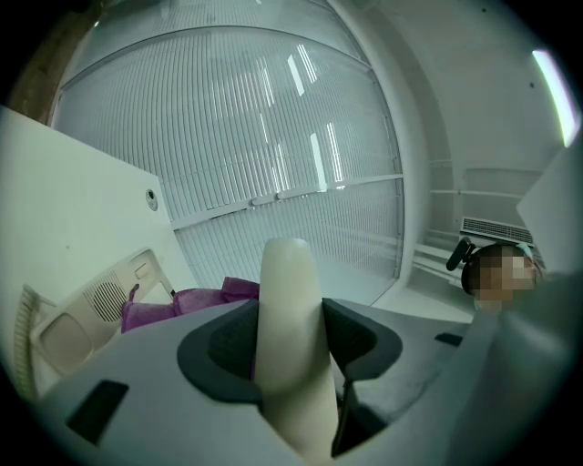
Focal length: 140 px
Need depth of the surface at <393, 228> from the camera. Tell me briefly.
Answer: Looking through the camera, the surface at <393, 228> is about 108.9cm away.
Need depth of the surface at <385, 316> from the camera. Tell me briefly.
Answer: Looking through the camera, the surface at <385, 316> is about 6.5cm away.
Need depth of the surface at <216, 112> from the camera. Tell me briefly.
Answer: Looking through the camera, the surface at <216, 112> is about 40.3cm away.
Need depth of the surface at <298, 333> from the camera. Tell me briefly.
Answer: Looking through the camera, the surface at <298, 333> is about 8.7cm away.
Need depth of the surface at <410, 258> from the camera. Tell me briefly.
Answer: Looking through the camera, the surface at <410, 258> is about 130.7cm away.
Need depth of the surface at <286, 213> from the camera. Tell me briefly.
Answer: Looking through the camera, the surface at <286, 213> is about 60.9cm away.
